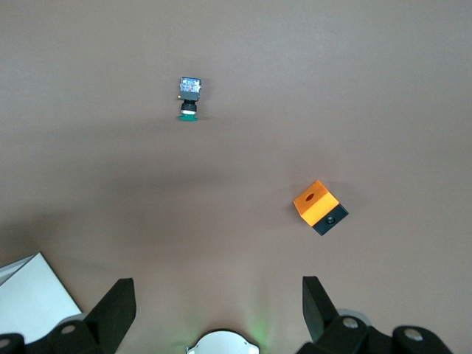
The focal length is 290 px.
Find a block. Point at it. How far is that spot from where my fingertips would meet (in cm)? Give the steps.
Where the fingertips would meet: at (218, 282), depth ≈ 16.4 cm
Block: at (318, 208), depth ≈ 54.7 cm
Forward = object depth - fingertip depth = 54.7 - 16.4 = 38.3 cm
Right of the fingertips ≈ 16.7 cm
Down from the fingertips ≈ -0.2 cm
Total distance = √(forward² + right² + down²) = √(38.3² + 16.7² + (-0.2)²) = 41.8 cm
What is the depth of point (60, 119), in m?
0.56
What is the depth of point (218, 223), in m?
0.64
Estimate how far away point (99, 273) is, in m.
0.67
